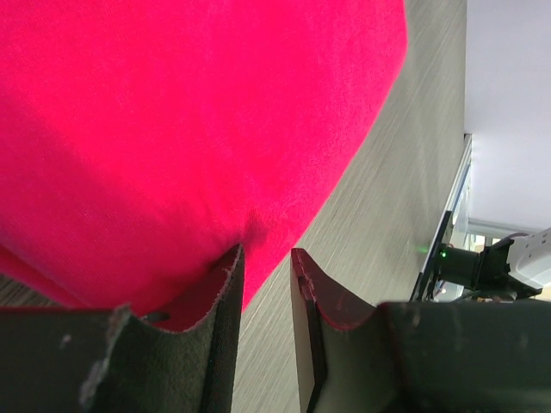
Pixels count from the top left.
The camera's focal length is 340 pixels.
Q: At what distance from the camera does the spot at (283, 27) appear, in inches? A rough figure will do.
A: 6
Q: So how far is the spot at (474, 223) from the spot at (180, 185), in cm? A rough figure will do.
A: 98
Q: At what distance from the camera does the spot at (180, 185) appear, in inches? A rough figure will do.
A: 5
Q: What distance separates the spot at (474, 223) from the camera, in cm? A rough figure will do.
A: 91
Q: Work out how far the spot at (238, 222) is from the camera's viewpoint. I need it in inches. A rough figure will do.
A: 6
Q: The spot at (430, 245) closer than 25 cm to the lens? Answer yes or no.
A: no
